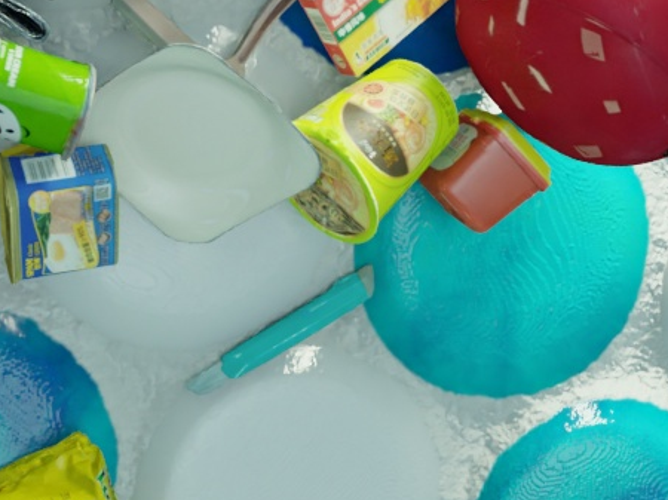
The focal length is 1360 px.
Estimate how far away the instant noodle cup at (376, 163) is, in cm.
105.8
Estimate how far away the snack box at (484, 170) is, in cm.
109.8
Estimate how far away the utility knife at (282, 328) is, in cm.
111.3
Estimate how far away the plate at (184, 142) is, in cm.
103.5
